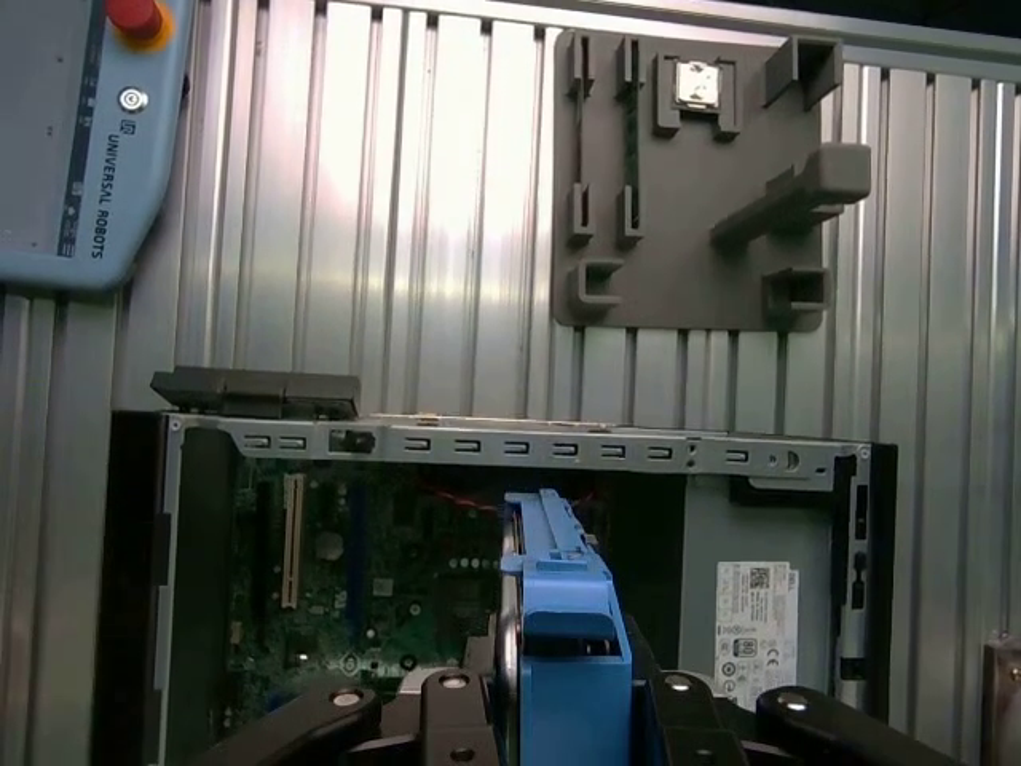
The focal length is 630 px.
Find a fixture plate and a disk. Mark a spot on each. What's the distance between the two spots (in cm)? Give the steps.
Fixture plate: pixel (686, 206), depth: about 46.6 cm
Disk: pixel (549, 600), depth: about 12.1 cm
Difference in the image plane: about 21.5 cm
Depth difference = 46.6 - 12.1 = 34.5 cm
Distance = sqrt(difference in the image plane^2 + depth difference^2) = sqrt(21.5^2 + 34.5^2) = 40.7 cm
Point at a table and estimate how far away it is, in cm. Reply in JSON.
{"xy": [399, 193], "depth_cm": 45.3}
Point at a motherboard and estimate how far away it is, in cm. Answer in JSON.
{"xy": [369, 559], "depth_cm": 42.8}
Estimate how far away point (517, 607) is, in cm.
13.1
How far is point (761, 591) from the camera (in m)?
0.310
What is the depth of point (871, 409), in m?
0.486
